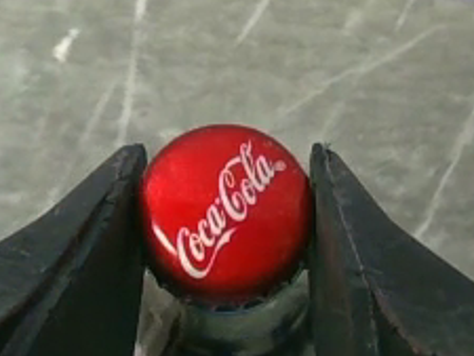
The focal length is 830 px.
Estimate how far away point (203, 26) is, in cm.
52.0
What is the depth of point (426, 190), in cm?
48.2
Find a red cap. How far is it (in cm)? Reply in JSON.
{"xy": [224, 190], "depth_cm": 12.2}
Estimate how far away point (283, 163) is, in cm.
12.7
